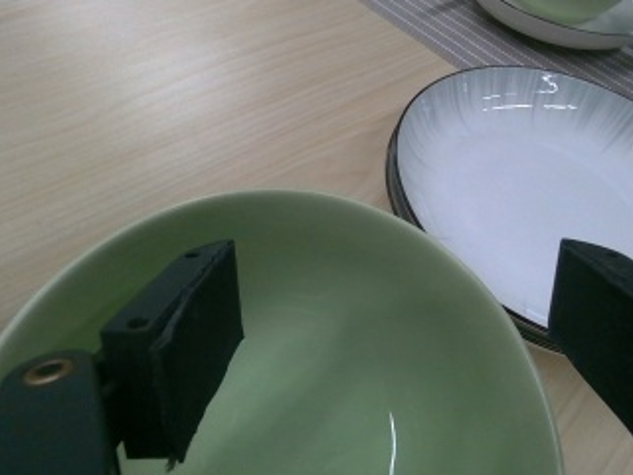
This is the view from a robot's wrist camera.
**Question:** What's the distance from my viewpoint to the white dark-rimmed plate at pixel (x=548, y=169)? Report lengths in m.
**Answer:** Roughly 0.237 metres

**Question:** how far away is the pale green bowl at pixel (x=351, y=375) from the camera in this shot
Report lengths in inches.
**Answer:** Roughly 6.1 inches

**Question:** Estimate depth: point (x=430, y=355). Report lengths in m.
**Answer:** Roughly 0.131 metres

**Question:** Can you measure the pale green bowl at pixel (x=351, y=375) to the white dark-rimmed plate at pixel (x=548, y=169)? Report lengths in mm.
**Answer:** Roughly 173 millimetres

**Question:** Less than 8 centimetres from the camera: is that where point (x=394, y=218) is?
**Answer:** No

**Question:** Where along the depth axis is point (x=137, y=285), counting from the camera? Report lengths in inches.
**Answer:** Roughly 4.5 inches

